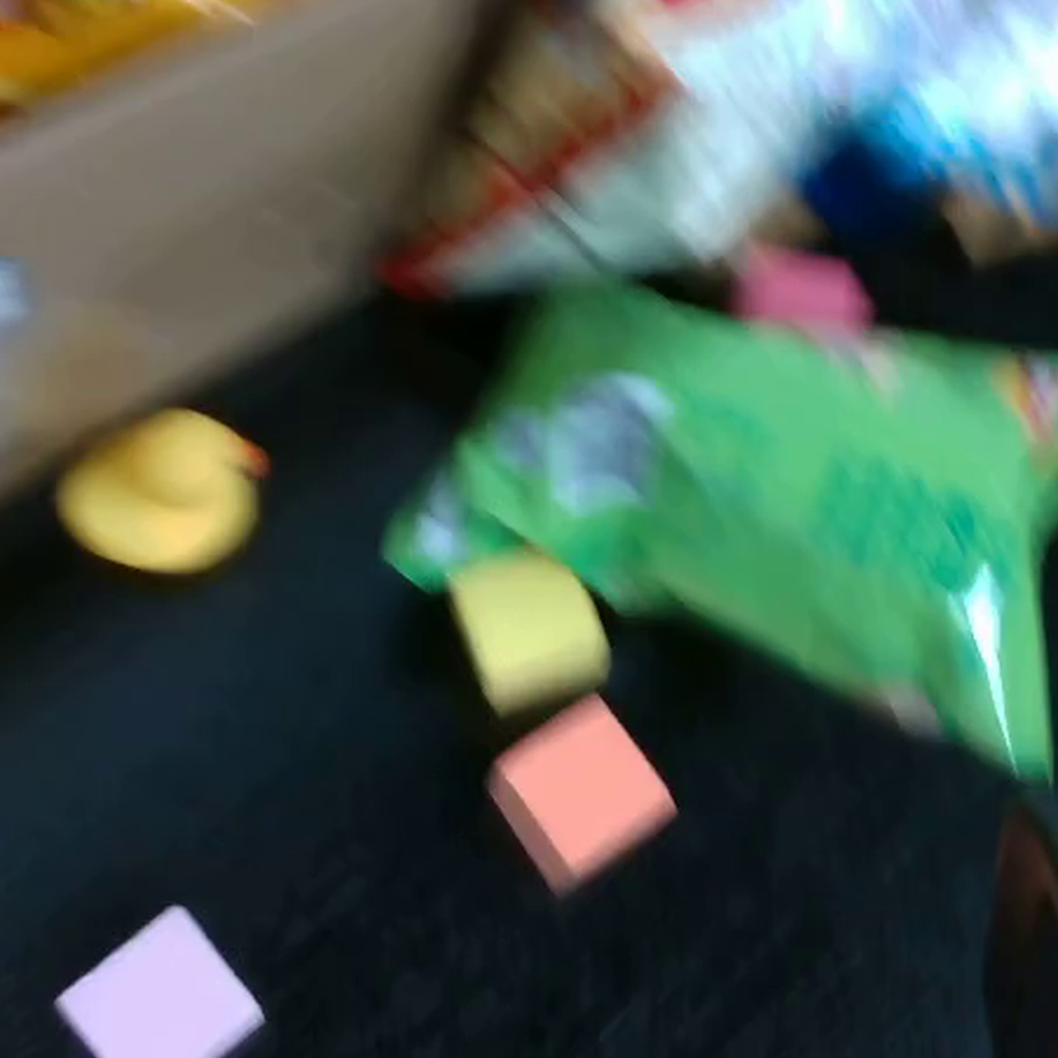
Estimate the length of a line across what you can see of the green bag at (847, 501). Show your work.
True span ≈ 16.8 cm
Endpoints: (490, 389), (1041, 563)
Apparent span = sqrt((1041 - 490)^2 + (563 - 389)^2) = 578 px
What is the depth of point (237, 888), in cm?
40.0
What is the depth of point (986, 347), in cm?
51.0
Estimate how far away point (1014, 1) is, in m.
0.482
